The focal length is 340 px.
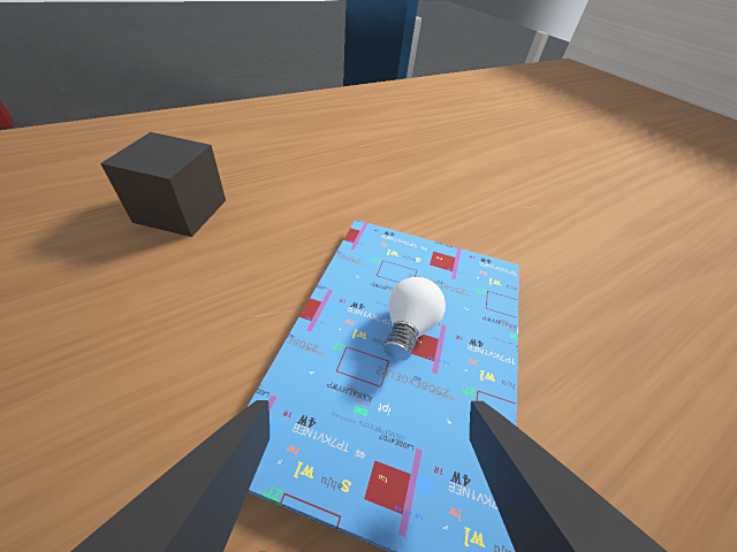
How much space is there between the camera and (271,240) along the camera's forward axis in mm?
242

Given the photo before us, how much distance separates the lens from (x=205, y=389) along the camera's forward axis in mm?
166

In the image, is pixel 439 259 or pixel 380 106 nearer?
pixel 439 259

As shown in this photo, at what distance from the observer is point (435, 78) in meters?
0.51

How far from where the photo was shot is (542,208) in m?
0.30

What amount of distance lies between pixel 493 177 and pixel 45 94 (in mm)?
2527

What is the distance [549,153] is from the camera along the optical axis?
378 millimetres

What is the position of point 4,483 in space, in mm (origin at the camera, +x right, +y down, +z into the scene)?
(-145, 83, 134)

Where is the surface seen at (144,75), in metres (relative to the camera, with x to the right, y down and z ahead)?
(-1.399, -1.255, 2.107)

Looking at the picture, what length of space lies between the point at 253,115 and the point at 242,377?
1.023ft

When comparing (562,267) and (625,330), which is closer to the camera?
(625,330)

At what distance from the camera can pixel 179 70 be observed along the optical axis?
2.21 meters

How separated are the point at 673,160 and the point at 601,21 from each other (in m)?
0.39

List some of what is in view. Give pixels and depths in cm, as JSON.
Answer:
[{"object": "block", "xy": [167, 183], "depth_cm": 20.5}, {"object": "book", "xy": [385, 413], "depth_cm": 15.6}, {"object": "bulb", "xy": [412, 314], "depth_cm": 16.6}]

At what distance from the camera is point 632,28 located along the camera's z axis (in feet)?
1.89

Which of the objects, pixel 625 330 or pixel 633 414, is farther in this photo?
pixel 625 330

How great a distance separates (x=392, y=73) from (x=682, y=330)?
1.42 m

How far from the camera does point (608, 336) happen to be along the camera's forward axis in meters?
0.21
